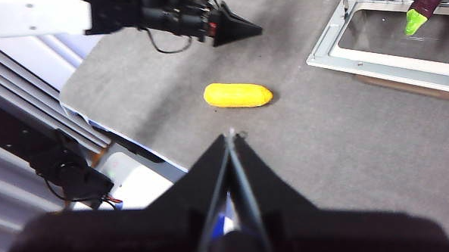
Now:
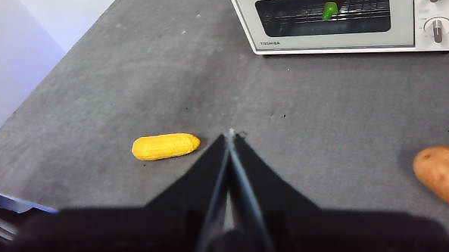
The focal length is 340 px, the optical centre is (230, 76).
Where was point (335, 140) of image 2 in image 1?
[431, 113]
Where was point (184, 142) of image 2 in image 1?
[255, 94]
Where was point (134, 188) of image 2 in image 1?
[205, 132]
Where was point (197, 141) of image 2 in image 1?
[270, 94]
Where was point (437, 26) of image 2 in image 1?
out of view
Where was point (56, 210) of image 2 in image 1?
[135, 141]
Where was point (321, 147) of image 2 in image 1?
[412, 119]
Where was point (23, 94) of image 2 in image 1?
hidden
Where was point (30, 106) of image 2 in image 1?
[113, 37]
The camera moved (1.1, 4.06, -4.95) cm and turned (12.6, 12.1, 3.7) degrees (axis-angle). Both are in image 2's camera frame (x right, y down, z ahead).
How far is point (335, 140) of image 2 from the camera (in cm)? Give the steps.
In image 1: (431, 113)
Lens distortion: small
Corrected for the turn = (431, 113) rotated by (-12.6, -12.1, -3.7) degrees = (354, 174)
Shift in y = 174 − 140 = 34 px
Pixels from centre = 174 − 76 = 98 px
Depth = (focal length × move down − pixels from centre × move ahead) / shift = (340 × 4.06 − 98 × (-4.95)) / 34 = (1380.4 − (-485.1)) / 34 = 1865.5 / 34 = 54.9 cm
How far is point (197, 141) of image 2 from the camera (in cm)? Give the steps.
In image 1: (270, 94)
Lens distortion: small
Corrected for the turn = (270, 94) rotated by (-12.6, -12.1, -3.7) degrees = (201, 171)
Shift in y = 171 − 141 = 30 px
Pixels from centre = 171 − 76 = 95 px
Depth = (focal length × move down − pixels from centre × move ahead) / shift = (340 × 4.06 − 95 × (-4.95)) / 30 = (1380.4 − (-470.25)) / 30 = 1850.65 / 30 = 61.7 cm
